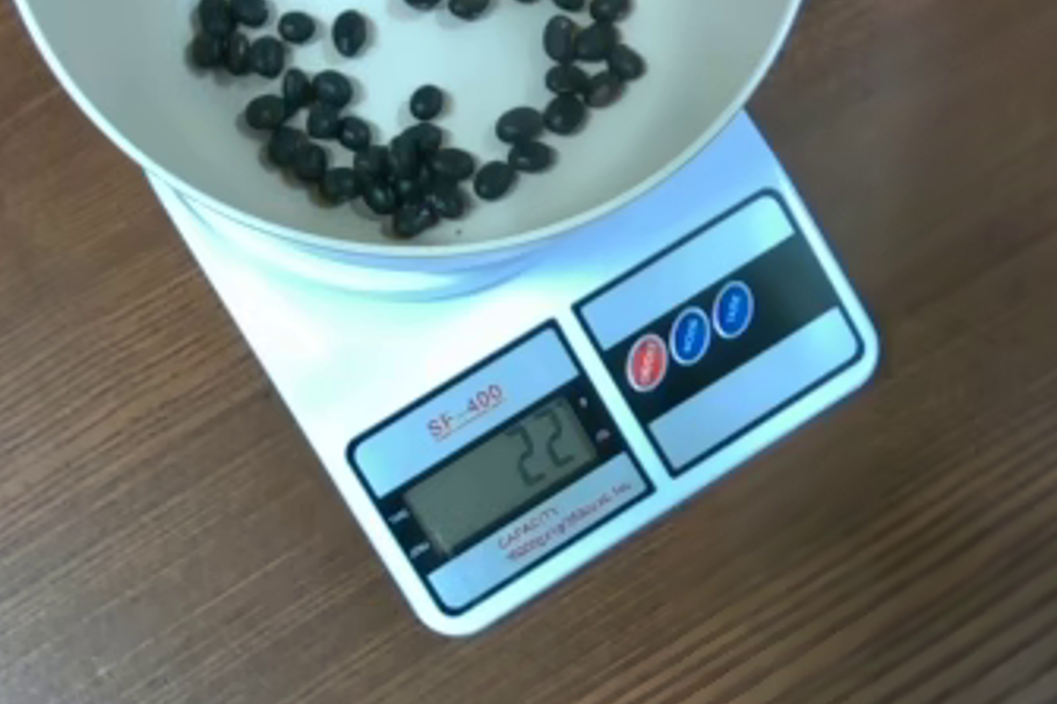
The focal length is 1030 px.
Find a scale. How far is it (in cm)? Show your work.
Location: (528, 399)
Endpoints: (300, 421), (763, 137)
Size in the image = √((763 − 300)² + (421 − 137)²) = 543 px
Real size ≈ 15.0 cm
Distance = focal length × real size / size in the image = 1030 × 15.0 / 543 = 28.5 cm
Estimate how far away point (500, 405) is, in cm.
27.8
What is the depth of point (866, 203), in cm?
31.1
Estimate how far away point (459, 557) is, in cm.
27.9
